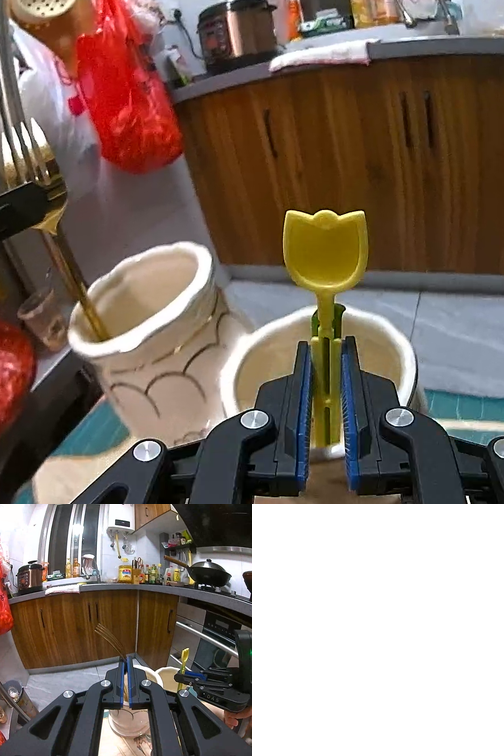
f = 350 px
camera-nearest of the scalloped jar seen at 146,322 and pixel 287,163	scalloped jar seen at 146,322
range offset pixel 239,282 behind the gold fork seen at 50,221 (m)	1.295
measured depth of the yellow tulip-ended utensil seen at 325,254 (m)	0.102
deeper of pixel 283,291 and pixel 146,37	pixel 283,291
